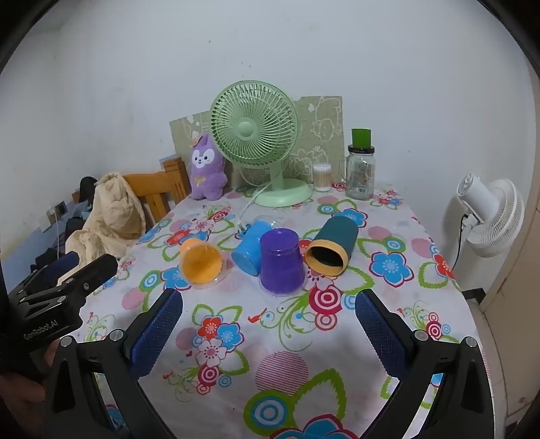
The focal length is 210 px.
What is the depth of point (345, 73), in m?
0.450
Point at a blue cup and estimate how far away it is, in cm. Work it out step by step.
Pixel: (250, 247)
Edge pixels: (242, 271), (257, 219)
Apparent span = √((257 − 242)² + (271 − 219)²) = 54 px
True span ≈ 8.8 cm
Depth = focal length × true span / apparent span = 210 × 8.8 / 54 = 34.2 cm
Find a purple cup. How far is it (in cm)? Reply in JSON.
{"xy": [282, 262], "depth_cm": 26.6}
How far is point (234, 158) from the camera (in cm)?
48.7
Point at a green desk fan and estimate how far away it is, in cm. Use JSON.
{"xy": [258, 135], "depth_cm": 41.3}
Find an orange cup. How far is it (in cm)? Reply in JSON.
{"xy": [200, 263], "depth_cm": 34.2}
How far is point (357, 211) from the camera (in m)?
0.468
